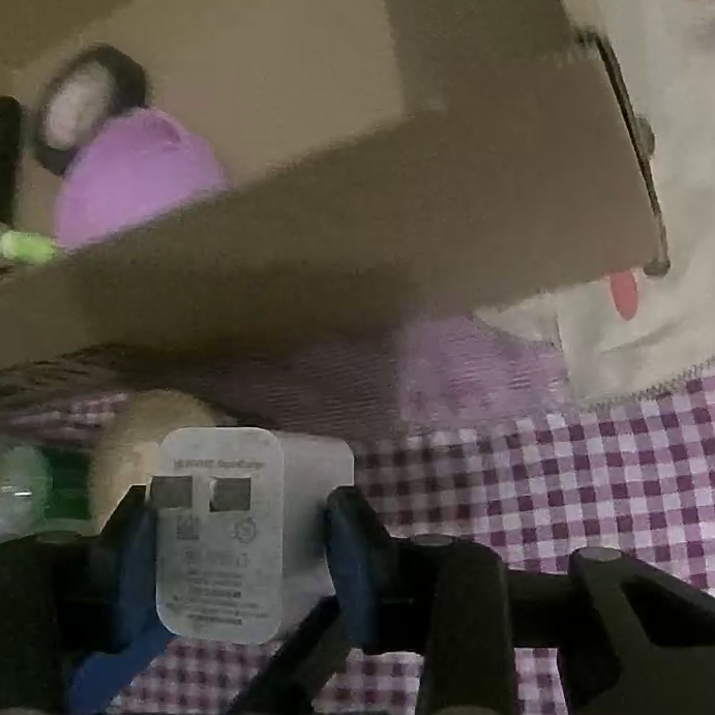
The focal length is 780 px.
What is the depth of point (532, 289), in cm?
21.4
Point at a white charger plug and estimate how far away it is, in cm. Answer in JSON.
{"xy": [219, 536], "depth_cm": 12.6}
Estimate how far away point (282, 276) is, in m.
0.20
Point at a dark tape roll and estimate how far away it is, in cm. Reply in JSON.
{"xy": [85, 101], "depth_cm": 34.2}
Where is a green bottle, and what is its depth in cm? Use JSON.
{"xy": [43, 489], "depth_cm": 24.9}
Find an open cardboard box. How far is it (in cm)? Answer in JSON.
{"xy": [354, 257], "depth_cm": 18.8}
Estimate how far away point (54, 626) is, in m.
0.07
